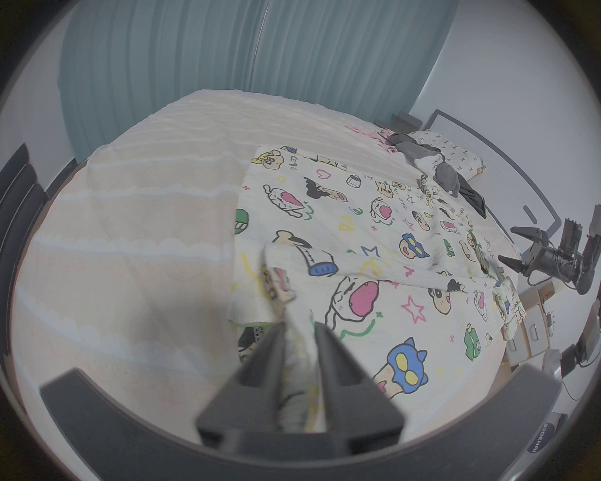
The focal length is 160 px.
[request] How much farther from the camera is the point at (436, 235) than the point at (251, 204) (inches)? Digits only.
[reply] 2.0
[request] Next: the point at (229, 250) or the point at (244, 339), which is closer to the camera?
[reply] point at (244, 339)
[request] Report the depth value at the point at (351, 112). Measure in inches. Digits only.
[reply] 49.8
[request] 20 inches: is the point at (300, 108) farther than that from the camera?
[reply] Yes
